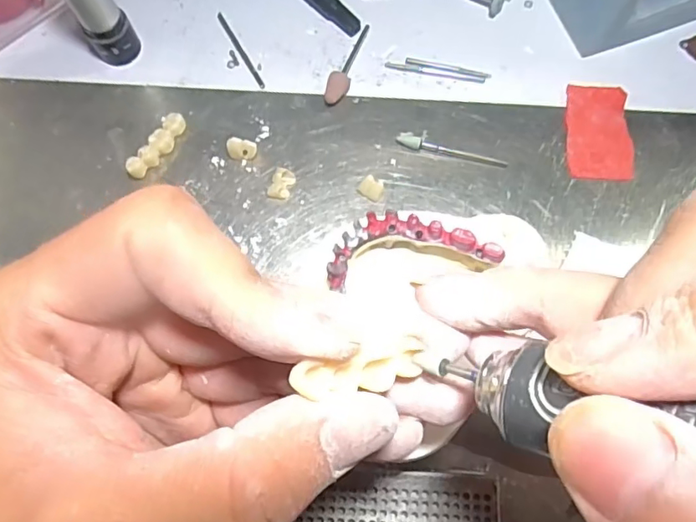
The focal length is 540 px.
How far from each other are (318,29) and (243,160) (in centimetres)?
7.3

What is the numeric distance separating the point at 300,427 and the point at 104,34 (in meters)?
0.203

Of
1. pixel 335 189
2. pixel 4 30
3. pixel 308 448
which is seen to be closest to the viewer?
pixel 308 448

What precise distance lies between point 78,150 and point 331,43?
0.395ft

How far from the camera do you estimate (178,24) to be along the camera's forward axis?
0.251m

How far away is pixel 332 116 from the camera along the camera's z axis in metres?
0.236

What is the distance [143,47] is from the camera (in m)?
0.247

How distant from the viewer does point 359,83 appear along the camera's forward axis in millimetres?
240

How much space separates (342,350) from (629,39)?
0.217 m

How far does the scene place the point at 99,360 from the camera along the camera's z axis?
118 mm

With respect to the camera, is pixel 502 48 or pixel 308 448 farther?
pixel 502 48

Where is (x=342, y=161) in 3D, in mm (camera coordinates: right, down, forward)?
(-2, -42, 230)

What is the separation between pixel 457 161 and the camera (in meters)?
0.226

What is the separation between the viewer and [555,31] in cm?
24.7

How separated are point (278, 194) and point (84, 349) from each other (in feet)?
0.398

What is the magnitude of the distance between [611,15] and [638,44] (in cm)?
3.3

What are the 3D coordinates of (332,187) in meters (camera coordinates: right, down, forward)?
(-0.006, -0.030, 0.226)

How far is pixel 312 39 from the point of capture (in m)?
0.248

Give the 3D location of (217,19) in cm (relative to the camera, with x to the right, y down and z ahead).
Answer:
(-6.0, -11.1, 25.1)

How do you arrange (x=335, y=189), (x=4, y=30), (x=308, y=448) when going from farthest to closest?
(x=4, y=30), (x=335, y=189), (x=308, y=448)

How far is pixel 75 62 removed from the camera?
0.247 metres

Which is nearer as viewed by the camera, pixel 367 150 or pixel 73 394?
pixel 73 394
